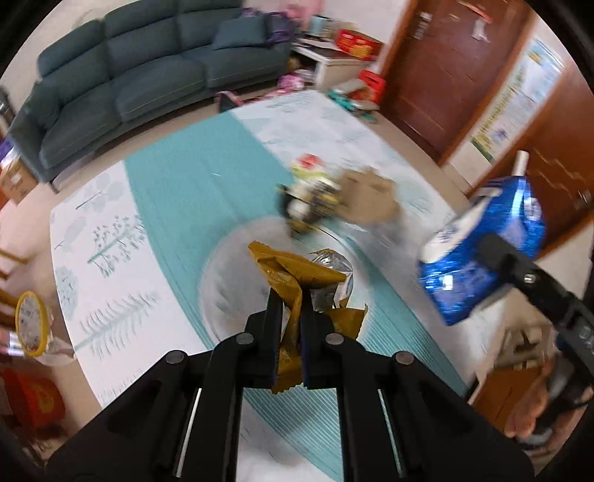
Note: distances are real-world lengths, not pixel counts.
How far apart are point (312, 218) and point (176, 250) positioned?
0.571 feet

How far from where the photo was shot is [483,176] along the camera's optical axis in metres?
1.338

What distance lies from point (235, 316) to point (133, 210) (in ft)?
0.699

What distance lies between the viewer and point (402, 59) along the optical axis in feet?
4.781

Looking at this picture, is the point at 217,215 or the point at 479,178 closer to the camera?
the point at 217,215

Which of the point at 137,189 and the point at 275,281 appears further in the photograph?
the point at 137,189

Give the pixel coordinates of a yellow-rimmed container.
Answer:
[32, 323]

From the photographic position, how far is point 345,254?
294 millimetres

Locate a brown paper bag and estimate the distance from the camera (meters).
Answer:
[371, 200], 0.268 meters

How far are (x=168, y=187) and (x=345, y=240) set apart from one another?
268 millimetres

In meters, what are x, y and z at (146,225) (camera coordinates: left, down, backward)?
(0.198, -0.012, -0.266)

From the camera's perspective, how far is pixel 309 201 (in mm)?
262

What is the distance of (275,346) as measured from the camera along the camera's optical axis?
0.082 m

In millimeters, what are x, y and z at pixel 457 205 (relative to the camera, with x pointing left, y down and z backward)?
(-1308, -227, -1440)

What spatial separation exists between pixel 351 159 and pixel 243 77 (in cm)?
138.1

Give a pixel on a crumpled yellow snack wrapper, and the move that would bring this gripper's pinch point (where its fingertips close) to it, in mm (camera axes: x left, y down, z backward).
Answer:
(297, 274), offset (-3, -13, 9)

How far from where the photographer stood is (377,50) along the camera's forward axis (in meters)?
1.374

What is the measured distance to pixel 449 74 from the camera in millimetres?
1226

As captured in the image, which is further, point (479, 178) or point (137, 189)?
point (479, 178)

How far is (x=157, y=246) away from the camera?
0.257 metres

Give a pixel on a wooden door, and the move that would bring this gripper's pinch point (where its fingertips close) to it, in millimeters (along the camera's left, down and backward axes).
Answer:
(446, 67), offset (-1322, -1468, -1076)
